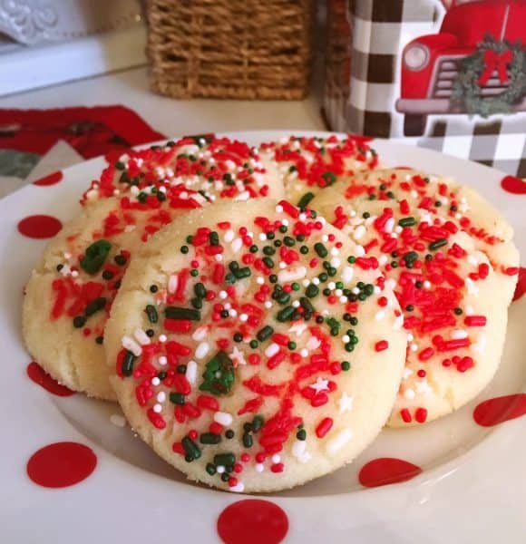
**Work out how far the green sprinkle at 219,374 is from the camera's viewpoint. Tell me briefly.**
25.2 centimeters, roughly.

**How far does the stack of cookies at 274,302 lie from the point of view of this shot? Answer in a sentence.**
It's 26.1 centimeters away.

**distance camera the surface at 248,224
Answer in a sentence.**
Its depth is about 27.2 centimeters.

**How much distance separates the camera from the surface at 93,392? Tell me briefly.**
27.3 centimeters from the camera.

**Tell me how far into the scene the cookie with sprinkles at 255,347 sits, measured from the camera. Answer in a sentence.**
That's 25.4 centimeters.

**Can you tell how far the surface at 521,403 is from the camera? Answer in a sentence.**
I'd say 26.7 centimeters.

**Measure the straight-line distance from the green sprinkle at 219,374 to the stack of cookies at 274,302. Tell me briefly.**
Estimated: 2.4 centimeters.

